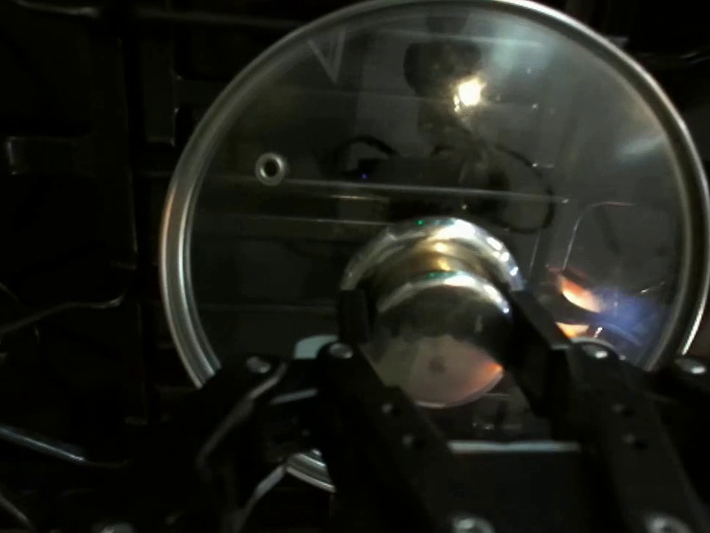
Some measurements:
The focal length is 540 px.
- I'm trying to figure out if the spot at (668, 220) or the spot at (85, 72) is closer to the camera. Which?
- The spot at (668, 220) is closer to the camera.
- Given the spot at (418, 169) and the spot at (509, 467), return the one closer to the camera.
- The closer one is the spot at (509, 467).
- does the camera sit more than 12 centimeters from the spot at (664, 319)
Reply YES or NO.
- YES
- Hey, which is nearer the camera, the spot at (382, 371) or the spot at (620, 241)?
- The spot at (382, 371).
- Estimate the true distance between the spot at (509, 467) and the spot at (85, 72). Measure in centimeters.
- I'd say 24.7 centimeters.
